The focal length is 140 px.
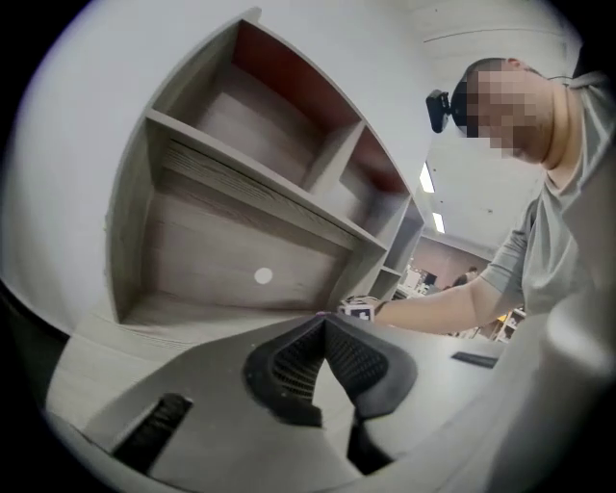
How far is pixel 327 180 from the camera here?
0.270 meters

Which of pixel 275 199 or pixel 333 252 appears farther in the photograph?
pixel 333 252

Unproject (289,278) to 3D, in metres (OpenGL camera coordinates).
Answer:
(-0.072, -0.106, -0.438)

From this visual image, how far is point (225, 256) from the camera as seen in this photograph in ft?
1.028

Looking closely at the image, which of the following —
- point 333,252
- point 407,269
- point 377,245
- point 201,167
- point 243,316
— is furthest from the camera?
point 407,269

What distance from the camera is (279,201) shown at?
1.085 feet

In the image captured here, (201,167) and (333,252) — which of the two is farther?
(333,252)

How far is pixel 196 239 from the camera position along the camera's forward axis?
0.267 m

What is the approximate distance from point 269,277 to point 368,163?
1.463 ft

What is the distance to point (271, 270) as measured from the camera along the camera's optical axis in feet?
1.297

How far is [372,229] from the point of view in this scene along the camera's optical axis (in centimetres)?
51.3

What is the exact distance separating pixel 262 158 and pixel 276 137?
62 millimetres

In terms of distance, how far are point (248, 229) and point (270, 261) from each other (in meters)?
0.108

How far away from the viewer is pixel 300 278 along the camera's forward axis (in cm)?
46.2

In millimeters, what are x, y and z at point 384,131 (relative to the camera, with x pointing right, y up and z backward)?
(278, 438, -445)

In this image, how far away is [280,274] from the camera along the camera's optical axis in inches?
16.36

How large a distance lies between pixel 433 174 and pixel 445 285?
3655mm

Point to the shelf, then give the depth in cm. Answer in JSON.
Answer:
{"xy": [242, 250], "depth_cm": 33.2}
